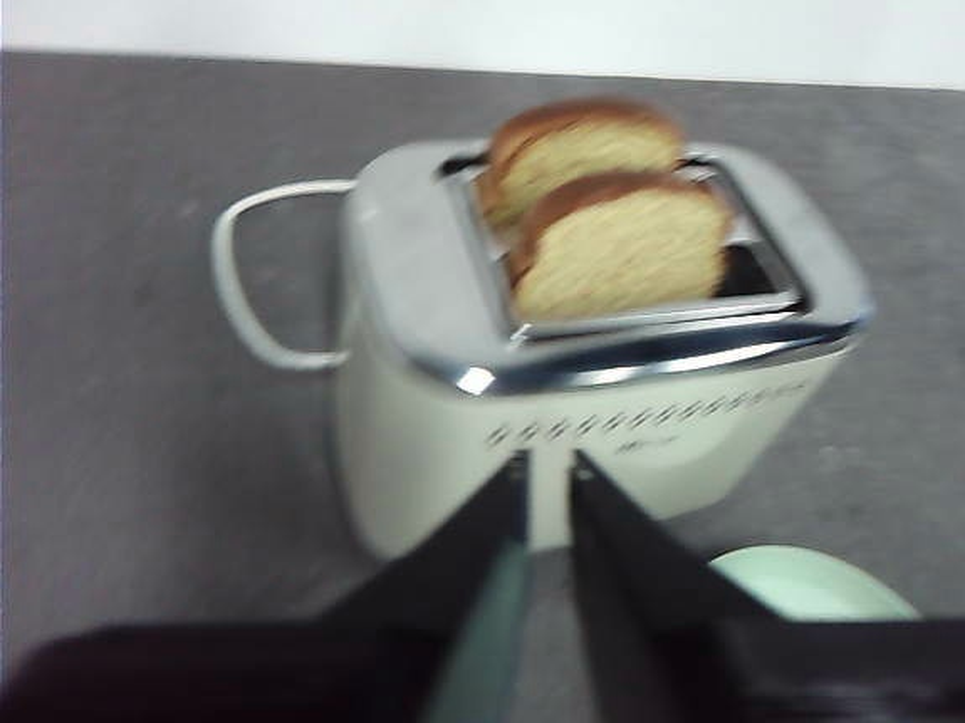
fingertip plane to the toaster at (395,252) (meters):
0.21
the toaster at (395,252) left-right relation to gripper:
left
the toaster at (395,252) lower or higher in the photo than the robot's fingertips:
higher
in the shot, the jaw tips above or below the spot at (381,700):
above
